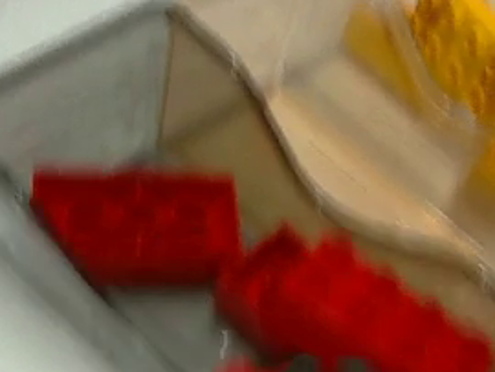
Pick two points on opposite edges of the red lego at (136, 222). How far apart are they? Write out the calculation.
Actual size ~ 3.7 cm
Endpoints: (136, 169), (136, 286)
Size in the image = 286 - 169 = 117 px
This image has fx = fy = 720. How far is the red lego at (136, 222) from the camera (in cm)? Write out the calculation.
Distance from the camera = focal length * actual size / size in the image = 720 * 3.7 / 117 = 22.8 cm
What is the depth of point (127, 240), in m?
0.219
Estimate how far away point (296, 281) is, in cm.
20.1
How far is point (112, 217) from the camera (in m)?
0.222
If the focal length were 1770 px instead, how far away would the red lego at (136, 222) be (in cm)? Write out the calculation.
Distance from the camera = focal length * actual size / size in the image = 1770 * 3.7 / 117 = 56.0 cm
